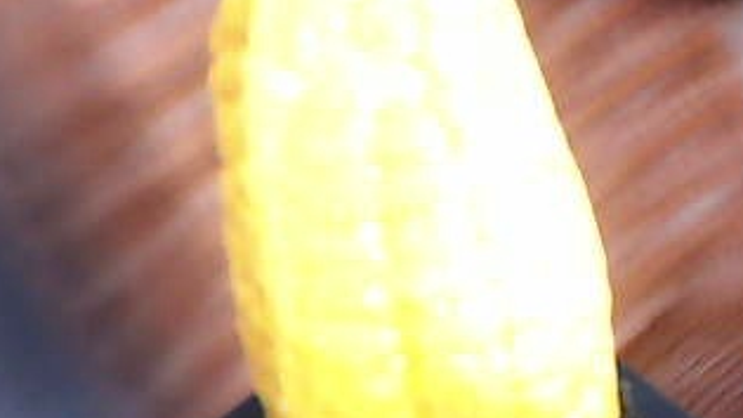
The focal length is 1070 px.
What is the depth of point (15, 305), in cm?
31.5
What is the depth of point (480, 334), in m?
0.111
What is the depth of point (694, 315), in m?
0.361
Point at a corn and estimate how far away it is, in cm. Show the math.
Position in the image: (413, 303)
Edges: (239, 334), (608, 279)
Size in pixels = sqrt((608 - 239)**2 + (334 - 279)**2) = 373 px
True size ~ 4.1 cm
Distance from the camera = focal length * true size / size in pixels = 1070 * 4.1 / 373 = 11.8 cm
